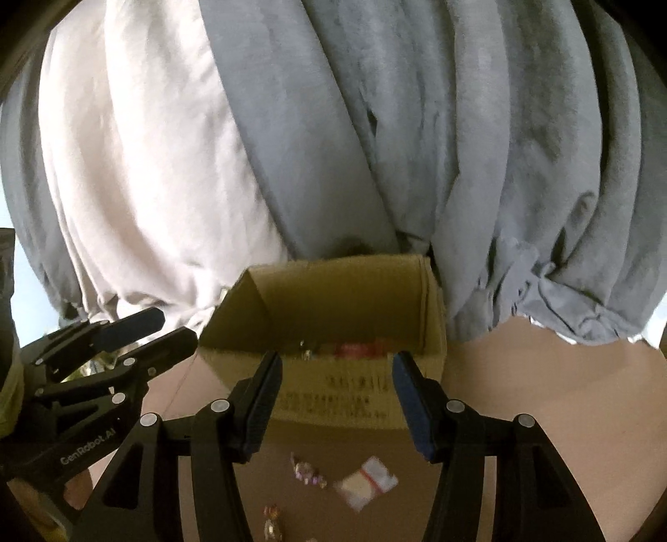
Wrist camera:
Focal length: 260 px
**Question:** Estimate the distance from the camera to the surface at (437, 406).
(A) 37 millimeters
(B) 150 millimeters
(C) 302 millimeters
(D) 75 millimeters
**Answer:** D

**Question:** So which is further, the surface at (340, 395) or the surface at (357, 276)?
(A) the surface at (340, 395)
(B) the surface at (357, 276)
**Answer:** B

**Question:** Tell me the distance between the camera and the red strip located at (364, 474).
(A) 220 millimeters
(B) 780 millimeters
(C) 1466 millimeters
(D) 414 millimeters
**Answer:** A

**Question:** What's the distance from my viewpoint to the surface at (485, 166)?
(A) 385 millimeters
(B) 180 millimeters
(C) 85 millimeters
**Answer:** B

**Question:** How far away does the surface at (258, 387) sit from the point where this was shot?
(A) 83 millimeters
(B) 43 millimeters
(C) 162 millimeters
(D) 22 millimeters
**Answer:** A

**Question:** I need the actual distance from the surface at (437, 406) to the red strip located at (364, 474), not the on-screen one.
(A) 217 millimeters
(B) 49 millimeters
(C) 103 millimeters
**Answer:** A

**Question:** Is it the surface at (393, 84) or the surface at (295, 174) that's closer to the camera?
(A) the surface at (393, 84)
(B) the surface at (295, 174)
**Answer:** A

